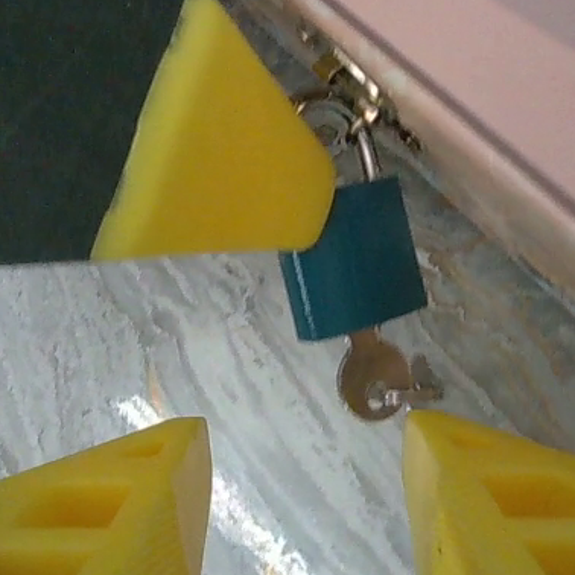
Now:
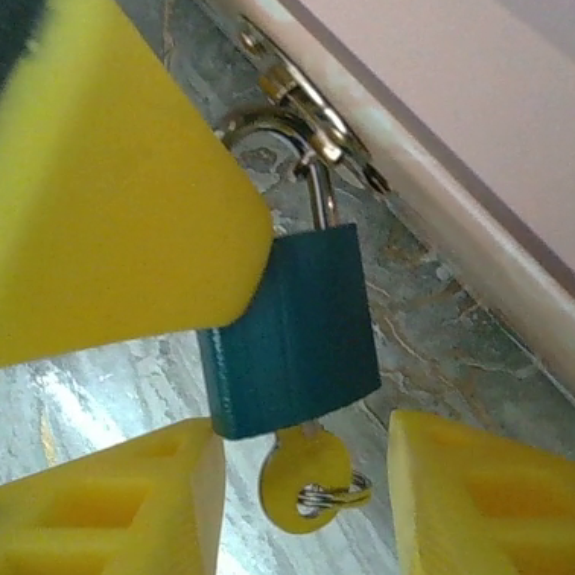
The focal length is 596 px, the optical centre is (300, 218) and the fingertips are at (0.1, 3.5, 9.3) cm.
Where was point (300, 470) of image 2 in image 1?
[370, 370]
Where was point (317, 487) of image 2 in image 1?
[384, 385]
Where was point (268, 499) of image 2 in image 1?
[348, 392]
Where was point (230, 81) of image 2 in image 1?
[292, 73]
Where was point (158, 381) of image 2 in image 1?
[247, 333]
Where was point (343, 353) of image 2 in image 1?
[393, 273]
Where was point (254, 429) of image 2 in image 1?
[331, 331]
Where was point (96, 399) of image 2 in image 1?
[195, 353]
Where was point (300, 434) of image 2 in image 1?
[368, 338]
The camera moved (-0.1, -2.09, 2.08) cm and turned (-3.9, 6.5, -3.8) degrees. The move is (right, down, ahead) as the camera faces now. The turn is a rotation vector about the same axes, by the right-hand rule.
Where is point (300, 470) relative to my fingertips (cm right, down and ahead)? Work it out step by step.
Same point in image 1: (370, 370)
Lens distortion: small
Without the rotation = (370, 370) rotated by (3.9, -6.5, 3.8) degrees = (293, 329)
Disparity in y = 329 - 470 = -141 px
Pixels from centre = 329 - 218 = 111 px
Depth = (focal length * move down - pixels from centre * move ahead) / disparity = (596 * (-2.09) - 111 * 2.08) / (-141) = (-1245.64 - 230.88) / (-141) = -1476.52 / (-141) = 10.5 cm
Right of the camera = (x - centre x) * depth / focal length = (300 - 300) * 10.5 / 596 = 0.0 cm
Down from the camera = (y - centre y) * depth / focal length = (470 - 218) * 10.5 / 596 = 4.4 cm
Offset = (right, down, depth) - fingertips = (0.0, 4.4, 10.5) - (0.1, 3.5, 9.3) = (-0.1, 0.9, 1.2) cm
Between the fingers? maybe
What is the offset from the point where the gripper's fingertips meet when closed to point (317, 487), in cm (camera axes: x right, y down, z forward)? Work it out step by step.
Same point in image 1: (384, 385)
Lens distortion: small
Without the rotation = (384, 385) rotated by (3.9, -6.5, 3.8) degrees = (305, 344)
Disparity in y = 344 - 487 = -143 px
Pixels from centre = 344 - 218 = 126 px
Depth = (focal length * move down - pixels from centre * move ahead) / disparity = (596 * (-2.09) - 126 * 2.08) / (-143) = (-1245.64 - 262.08) / (-143) = -1507.72 / (-143) = 10.5 cm
Right of the camera = (x - centre x) * depth / focal length = (317 - 300) * 10.5 / 596 = 0.3 cm
Down from the camera = (y - centre y) * depth / focal length = (487 - 218) * 10.5 / 596 = 4.7 cm
Offset = (right, down, depth) - fingertips = (0.3, 4.7, 10.5) - (0.1, 3.5, 9.3) = (0.2, 1.2, 1.2) cm
Between the fingers? maybe
